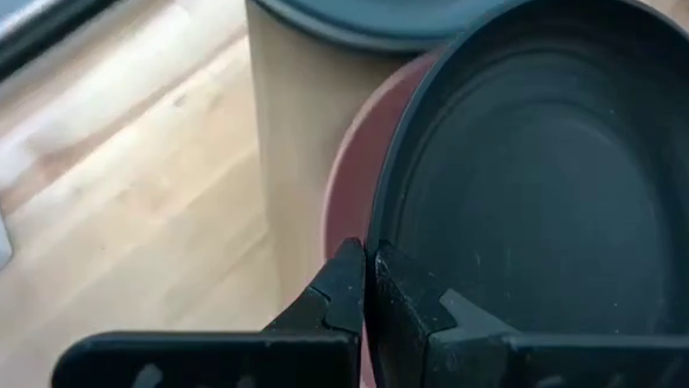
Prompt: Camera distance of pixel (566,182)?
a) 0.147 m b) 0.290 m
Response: a)

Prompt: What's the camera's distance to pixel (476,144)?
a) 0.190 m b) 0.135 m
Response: b)

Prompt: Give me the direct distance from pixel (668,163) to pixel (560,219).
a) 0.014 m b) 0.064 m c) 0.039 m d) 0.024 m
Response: b)

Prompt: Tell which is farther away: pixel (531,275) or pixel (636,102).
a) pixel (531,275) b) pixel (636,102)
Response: b)

